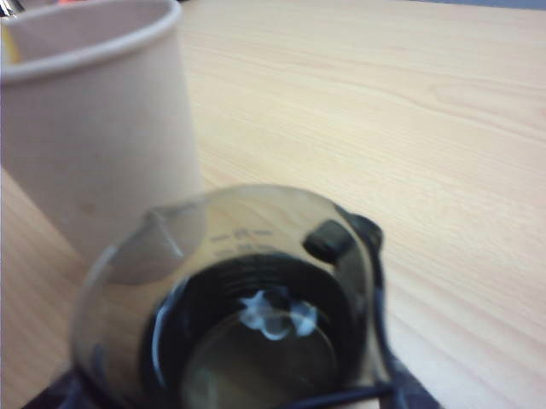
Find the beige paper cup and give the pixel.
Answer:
(95, 129)

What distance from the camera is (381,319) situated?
0.135 m

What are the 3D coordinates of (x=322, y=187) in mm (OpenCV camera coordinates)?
(22, -8, 195)

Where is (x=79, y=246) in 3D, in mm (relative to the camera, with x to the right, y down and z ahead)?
(-74, 16, 146)

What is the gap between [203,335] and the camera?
0.129m

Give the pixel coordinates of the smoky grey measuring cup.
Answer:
[247,289]

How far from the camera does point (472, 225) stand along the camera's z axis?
164 mm

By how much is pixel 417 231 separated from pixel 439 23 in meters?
0.284

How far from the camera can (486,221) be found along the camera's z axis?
165 mm

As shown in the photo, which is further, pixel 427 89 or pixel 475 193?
pixel 427 89

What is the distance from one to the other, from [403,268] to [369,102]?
0.144 metres

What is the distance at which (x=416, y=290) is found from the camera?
0.468 feet

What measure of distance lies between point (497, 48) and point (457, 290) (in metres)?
0.246

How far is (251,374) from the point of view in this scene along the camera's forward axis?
11.9 centimetres

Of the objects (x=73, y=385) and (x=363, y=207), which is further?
(x=363, y=207)

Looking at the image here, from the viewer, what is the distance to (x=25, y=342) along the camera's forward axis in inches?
5.68

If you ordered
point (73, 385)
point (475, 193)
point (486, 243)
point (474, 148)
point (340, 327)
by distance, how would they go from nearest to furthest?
point (73, 385) → point (340, 327) → point (486, 243) → point (475, 193) → point (474, 148)

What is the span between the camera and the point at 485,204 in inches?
6.81

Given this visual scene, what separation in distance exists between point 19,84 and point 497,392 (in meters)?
0.153
